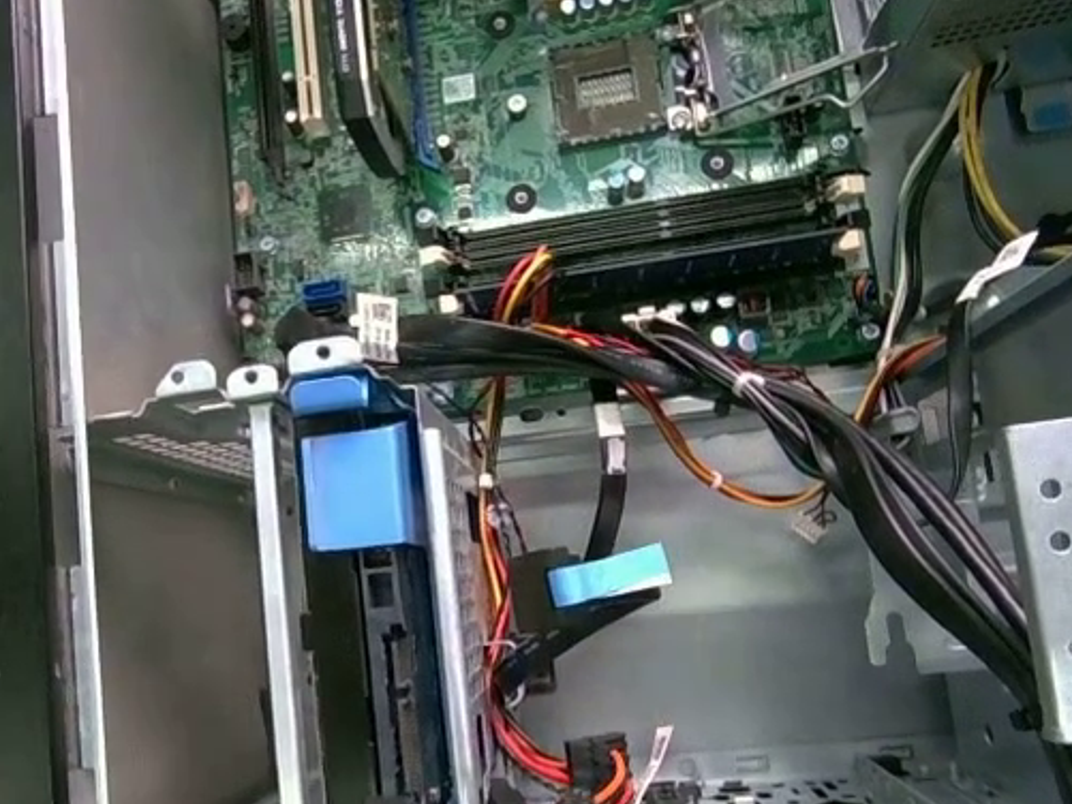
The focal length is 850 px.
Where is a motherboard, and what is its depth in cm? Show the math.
Position in the image: (429, 129)
Edges: (234, 172), (861, 172)
Apparent size = 861 − 234 = 627 px
Physical size ≈ 24.3 cm
Depth = focal length × physical size / apparent size = 850 × 24.3 / 627 = 32.9 cm
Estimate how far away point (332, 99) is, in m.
0.35
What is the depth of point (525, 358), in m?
0.26
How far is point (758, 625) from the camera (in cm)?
31.9
